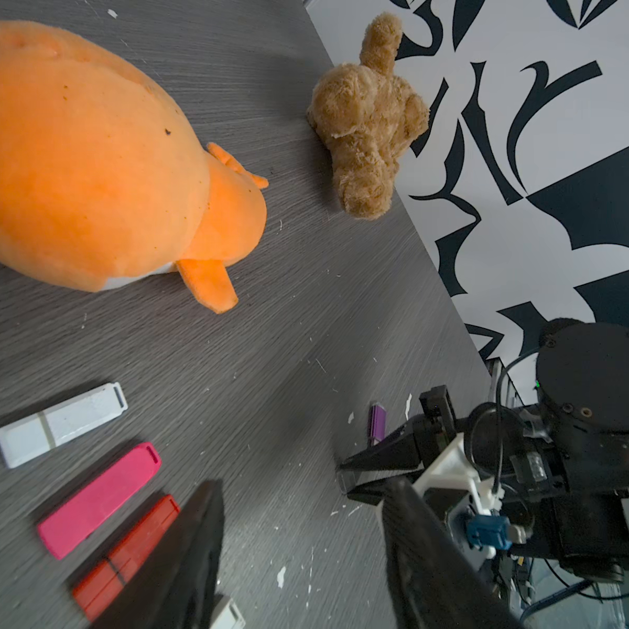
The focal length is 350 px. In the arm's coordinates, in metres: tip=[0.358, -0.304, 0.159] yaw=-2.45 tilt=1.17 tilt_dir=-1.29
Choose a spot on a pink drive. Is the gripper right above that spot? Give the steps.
Pink drive: at (66, 527)
Spot straight below the gripper: (115, 513)
Gap right in the image ≈ -0.023 m
Gap up in the image ≈ -0.006 m
Image right, in the arm's axes = (cos(yaw), sin(yaw)) = (cos(-2.45), sin(-2.45)) = (-0.770, -0.638)
Image up, in the arm's axes = (-sin(yaw), cos(yaw)) = (0.638, -0.770)
Move = gap right · image right + gap up · image up = -0.023 · (-0.770, -0.638) + (-0.006) · (0.638, -0.770) = (0.014, 0.019) m
Goal = tip + move = (0.358, -0.304) + (0.014, 0.019) = (0.372, -0.285) m
Length of the move = √(0.014² + 0.019²) = 0.024 m
Lined up (within 0.02 m)? 0.024 ≥ 0.02, so no
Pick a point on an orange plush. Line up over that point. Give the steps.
Orange plush: at (52, 151)
Spot straight below the gripper: (115, 513)
Gap right in the image ≈ -0.082 m
Gap up in the image ≈ 0.107 m
Image right, in the arm's axes = (cos(yaw), sin(yaw)) = (cos(-2.45), sin(-2.45)) = (-0.770, -0.638)
Image up, in the arm's axes = (-sin(yaw), cos(yaw)) = (0.638, -0.770)
Move = gap right · image right + gap up · image up = -0.082 · (-0.770, -0.638) + 0.107 · (0.638, -0.770) = (0.131, -0.030) m
Goal = tip + move = (0.358, -0.304) + (0.131, -0.030) = (0.489, -0.334) m
Length of the move = √(0.131² + (-0.030)²) = 0.134 m
Lined up before moving (within 0.02 m)? 0.134 ≥ 0.02, so no
